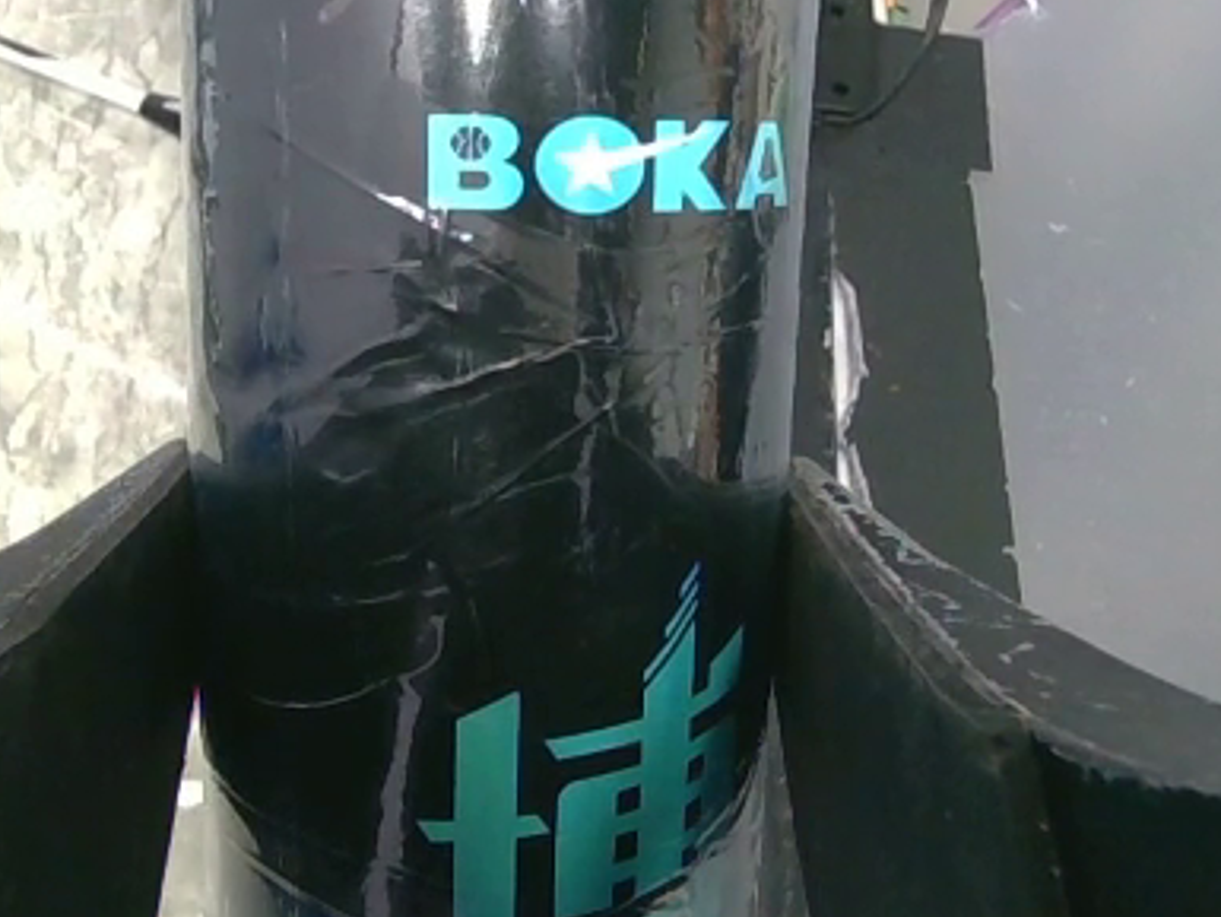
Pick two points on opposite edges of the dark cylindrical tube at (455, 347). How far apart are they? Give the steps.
True size ≈ 5.7 cm
Edge pixels: (195, 347), (794, 347)
Size in the image = 794 - 195 = 599 px
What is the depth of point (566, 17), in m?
0.10
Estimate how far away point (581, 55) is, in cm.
9.8
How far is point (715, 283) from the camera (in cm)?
10.7
